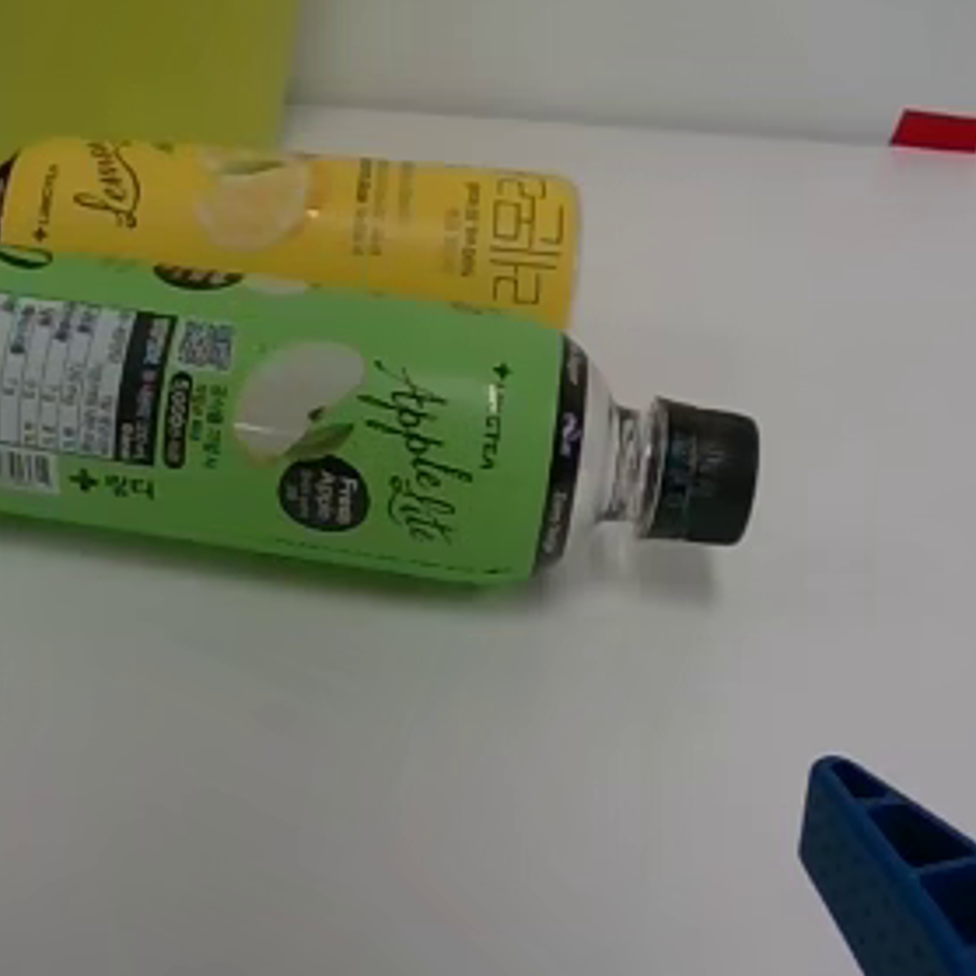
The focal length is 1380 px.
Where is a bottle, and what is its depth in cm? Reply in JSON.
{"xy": [103, 393], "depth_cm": 29.5}
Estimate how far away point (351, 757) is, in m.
0.268
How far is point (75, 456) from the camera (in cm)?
30.0
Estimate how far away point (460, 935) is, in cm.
23.1
